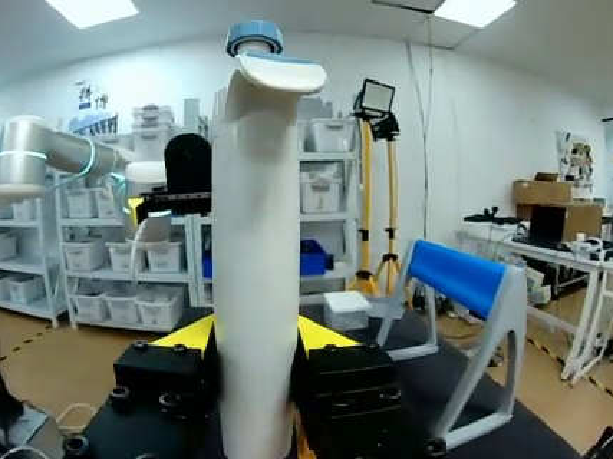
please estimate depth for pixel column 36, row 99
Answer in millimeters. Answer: 2067 mm
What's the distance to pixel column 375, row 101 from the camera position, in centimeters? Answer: 185.4 cm
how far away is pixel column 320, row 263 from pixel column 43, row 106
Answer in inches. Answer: 126.7 in
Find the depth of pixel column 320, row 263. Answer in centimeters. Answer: 209.5 cm
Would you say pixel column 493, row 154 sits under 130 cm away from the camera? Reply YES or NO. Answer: NO
